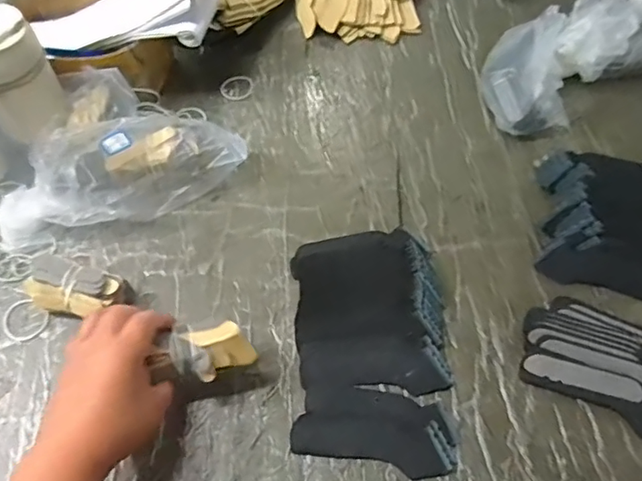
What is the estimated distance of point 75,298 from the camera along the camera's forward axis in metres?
0.469

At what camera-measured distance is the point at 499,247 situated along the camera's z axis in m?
0.535

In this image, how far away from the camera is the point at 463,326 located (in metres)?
0.487

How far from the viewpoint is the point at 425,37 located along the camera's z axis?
706 millimetres

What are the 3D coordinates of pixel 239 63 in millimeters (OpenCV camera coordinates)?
(-106, -227, 677)

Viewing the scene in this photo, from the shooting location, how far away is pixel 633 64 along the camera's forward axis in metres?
0.621

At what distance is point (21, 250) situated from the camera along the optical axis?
531 millimetres

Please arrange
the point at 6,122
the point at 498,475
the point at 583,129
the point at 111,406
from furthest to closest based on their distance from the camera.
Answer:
1. the point at 583,129
2. the point at 6,122
3. the point at 498,475
4. the point at 111,406

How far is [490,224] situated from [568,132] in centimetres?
15.3

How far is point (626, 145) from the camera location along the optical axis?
23.68 inches

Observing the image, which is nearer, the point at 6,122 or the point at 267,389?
the point at 267,389

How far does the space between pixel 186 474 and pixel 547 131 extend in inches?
20.05

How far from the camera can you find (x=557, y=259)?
50.7 cm

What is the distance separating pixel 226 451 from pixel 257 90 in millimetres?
431

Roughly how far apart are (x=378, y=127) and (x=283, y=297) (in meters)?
0.241

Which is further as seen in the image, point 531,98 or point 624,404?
point 531,98

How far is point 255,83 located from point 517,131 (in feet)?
1.031

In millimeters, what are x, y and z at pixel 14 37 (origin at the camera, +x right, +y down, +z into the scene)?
(-297, -197, 493)

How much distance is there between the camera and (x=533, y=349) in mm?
465

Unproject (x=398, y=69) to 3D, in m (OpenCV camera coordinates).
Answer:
(0.095, -0.214, 0.676)

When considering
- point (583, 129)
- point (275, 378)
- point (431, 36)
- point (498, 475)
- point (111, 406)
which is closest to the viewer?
point (111, 406)

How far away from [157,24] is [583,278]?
19.72 inches

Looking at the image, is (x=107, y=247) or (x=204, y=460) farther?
(x=107, y=247)
